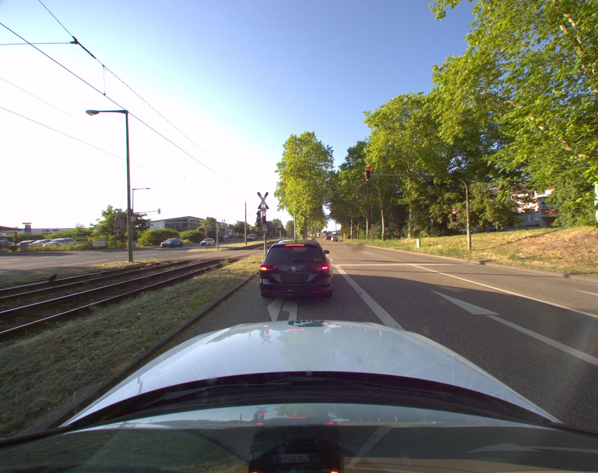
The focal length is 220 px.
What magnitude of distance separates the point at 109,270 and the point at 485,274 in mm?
17461

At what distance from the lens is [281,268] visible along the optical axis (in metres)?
4.93

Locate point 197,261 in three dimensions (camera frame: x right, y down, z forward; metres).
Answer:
(-7.23, 1.76, 15.30)

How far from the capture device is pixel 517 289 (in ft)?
20.3

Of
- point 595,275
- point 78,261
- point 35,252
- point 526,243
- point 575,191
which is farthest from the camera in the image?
point 35,252

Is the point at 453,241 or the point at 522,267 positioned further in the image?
the point at 453,241

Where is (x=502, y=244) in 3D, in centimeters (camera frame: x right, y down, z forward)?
(1300, 60, 1462)

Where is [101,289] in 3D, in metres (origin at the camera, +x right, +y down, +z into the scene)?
(-6.27, 1.67, 6.97)

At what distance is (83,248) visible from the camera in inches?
1268

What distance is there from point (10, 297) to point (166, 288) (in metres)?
4.20

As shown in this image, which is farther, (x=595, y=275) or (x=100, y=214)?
(x=100, y=214)

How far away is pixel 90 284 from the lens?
27.7 feet

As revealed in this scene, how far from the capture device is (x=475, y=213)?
26.4 m

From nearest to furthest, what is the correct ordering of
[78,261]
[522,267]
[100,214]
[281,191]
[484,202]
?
[522,267], [78,261], [484,202], [100,214], [281,191]

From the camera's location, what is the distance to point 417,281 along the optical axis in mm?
7326

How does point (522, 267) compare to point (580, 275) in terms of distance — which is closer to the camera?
point (580, 275)

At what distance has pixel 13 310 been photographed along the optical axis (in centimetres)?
484

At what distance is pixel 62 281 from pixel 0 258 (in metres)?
25.0

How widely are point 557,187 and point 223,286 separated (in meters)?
24.7

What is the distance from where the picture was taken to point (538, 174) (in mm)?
13402

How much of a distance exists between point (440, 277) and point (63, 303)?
37.3 feet

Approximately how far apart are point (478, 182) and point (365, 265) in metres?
24.4

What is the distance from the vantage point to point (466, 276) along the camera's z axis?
8.09 metres
